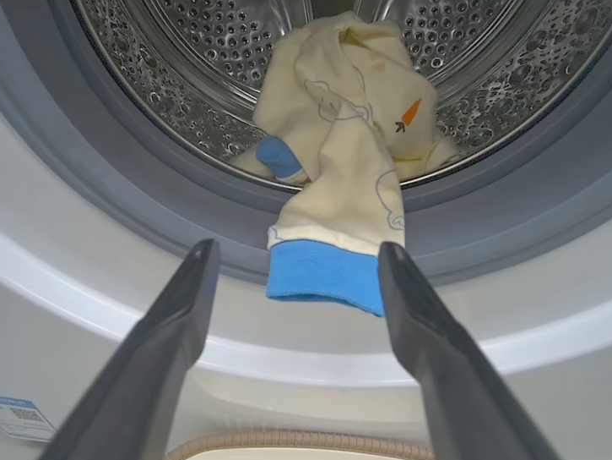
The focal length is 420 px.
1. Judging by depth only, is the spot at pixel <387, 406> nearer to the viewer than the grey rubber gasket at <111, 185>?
No
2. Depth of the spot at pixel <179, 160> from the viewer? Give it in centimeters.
24.6 cm
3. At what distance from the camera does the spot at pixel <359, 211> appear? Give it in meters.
0.240 m
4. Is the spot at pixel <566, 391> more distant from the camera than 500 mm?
No
